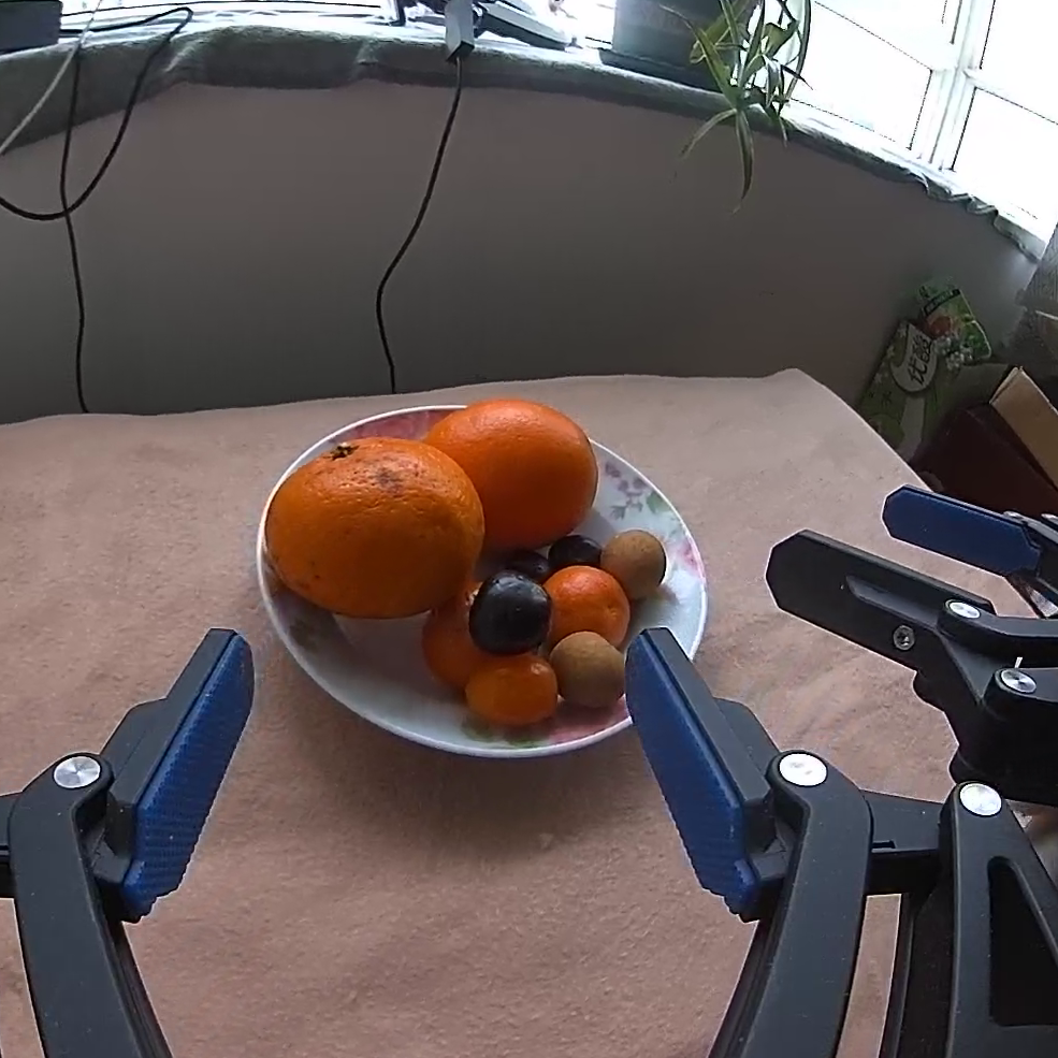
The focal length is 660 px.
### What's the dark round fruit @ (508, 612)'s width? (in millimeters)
25 mm.

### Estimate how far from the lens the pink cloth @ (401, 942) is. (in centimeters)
15.6 cm.

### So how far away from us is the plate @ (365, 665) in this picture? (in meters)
0.217 m.

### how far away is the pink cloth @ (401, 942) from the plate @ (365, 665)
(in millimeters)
95 mm.

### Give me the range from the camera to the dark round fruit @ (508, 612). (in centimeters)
19.6 cm.

